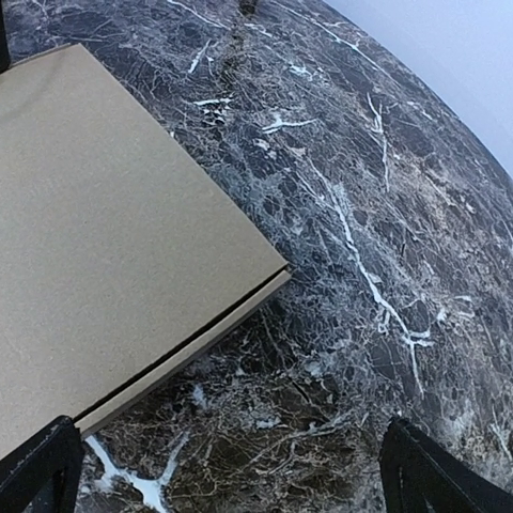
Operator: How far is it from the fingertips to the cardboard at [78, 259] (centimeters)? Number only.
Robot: 12.7
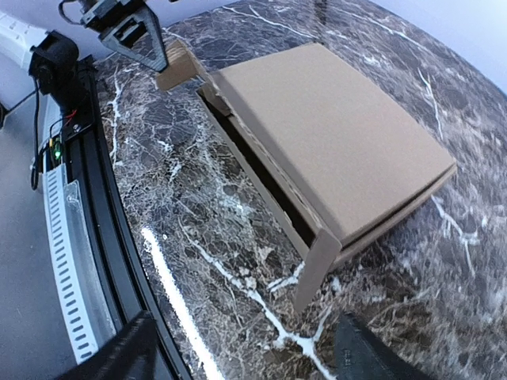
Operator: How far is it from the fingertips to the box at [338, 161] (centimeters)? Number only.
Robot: 17.0
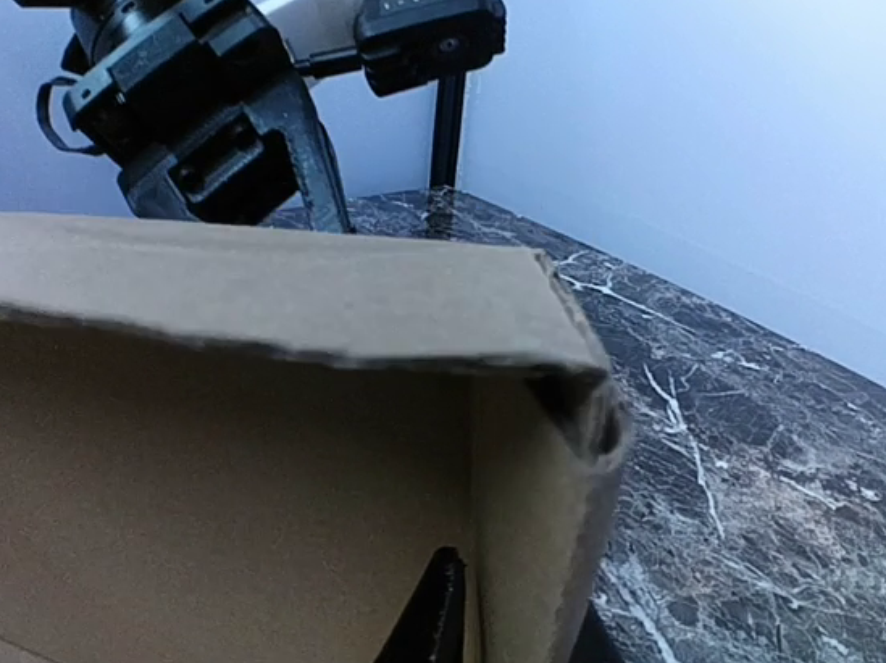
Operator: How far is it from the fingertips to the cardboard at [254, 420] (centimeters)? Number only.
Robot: 5.4
